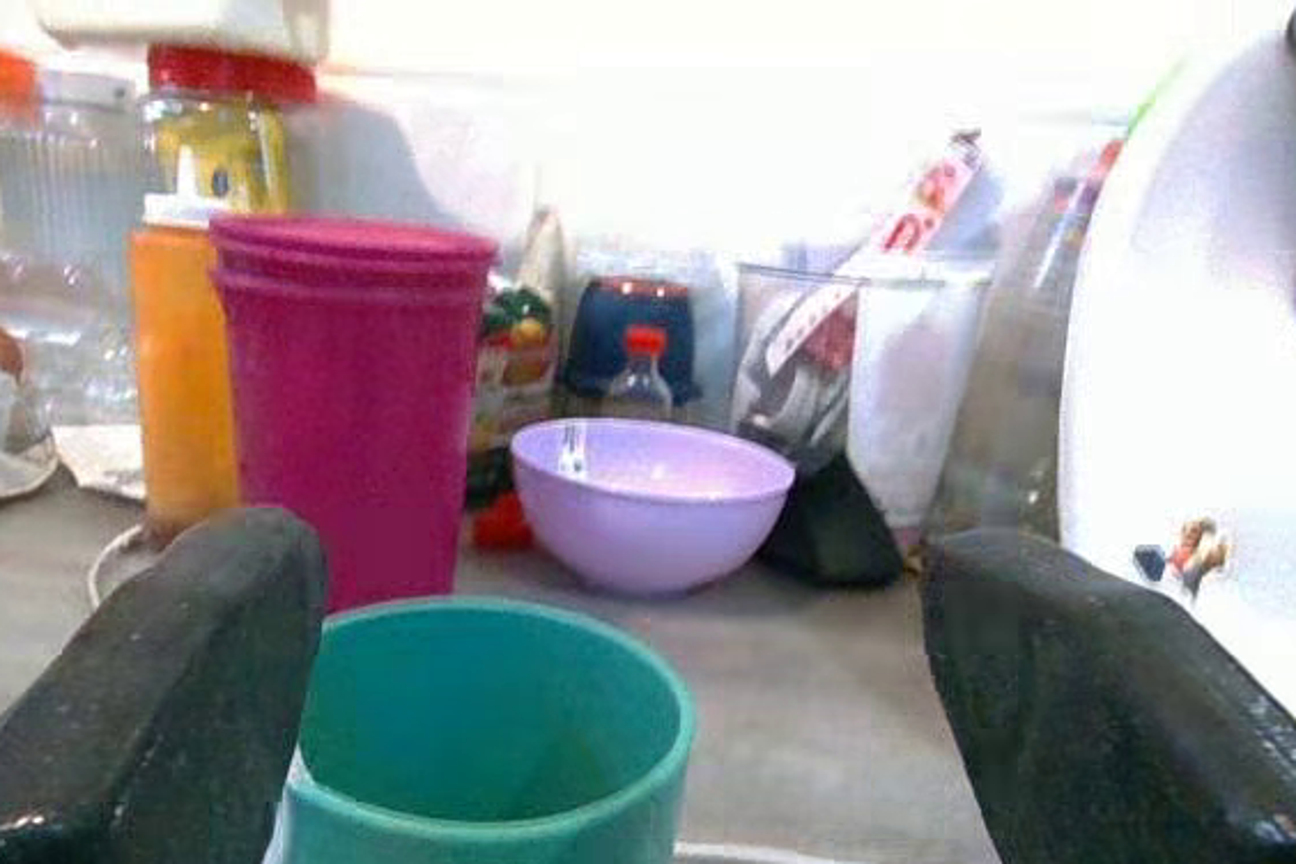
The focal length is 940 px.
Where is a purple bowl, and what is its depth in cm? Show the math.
Location: (676, 504)
Opposite edges: (522, 502), (777, 514)
Apparent size = √((777 - 522)² + (514 - 502)²) = 255 px
Actual size ≈ 11.1 cm
Depth = focal length · actual size / apparent size = 940 · 11.1 / 255 = 40.9 cm
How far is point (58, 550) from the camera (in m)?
0.418
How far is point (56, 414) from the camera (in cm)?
54.9
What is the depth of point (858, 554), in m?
0.446
